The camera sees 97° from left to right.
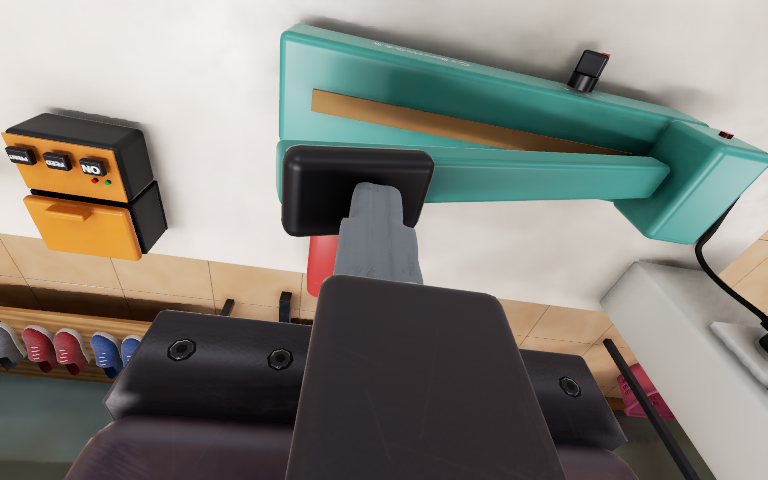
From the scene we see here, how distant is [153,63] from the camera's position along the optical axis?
281mm

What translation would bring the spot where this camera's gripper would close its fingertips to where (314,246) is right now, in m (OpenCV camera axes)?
(-0.062, 0.020, 0.175)

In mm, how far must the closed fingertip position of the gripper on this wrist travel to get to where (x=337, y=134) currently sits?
135

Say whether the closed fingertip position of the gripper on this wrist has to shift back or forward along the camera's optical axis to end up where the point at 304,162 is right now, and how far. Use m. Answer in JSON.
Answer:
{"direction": "back", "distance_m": 0.022}

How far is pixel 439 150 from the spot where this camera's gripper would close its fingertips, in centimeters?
5.7

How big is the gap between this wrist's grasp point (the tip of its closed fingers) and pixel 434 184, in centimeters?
4.5

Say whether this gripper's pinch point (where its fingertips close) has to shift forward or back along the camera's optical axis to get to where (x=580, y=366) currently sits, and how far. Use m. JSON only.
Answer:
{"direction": "back", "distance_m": 0.079}

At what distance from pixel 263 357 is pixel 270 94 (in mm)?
286

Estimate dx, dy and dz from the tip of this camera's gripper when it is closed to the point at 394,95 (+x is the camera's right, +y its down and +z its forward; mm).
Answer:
(13, -92, 94)

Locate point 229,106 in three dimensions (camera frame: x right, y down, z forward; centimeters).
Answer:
(-13.6, -11.8, 30.3)

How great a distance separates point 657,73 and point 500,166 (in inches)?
8.60

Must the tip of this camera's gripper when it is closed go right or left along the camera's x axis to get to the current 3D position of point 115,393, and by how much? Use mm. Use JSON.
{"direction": "left", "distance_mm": 38}

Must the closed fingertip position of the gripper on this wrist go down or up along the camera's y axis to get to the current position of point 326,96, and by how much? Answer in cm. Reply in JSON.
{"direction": "up", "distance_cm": 9.0}

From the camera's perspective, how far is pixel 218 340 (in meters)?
0.07

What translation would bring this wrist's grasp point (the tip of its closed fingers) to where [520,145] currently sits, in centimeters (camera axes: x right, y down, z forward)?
(11.4, -6.2, 11.7)

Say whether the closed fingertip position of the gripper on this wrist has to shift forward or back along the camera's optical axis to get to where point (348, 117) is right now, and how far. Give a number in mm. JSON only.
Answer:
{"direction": "forward", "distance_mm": 101}

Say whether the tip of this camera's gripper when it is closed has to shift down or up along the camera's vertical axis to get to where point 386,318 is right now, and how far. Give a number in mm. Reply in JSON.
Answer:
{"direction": "down", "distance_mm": 25}

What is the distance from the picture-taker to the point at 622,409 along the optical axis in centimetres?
230.8

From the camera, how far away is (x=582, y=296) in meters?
0.47

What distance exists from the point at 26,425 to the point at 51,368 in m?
0.29
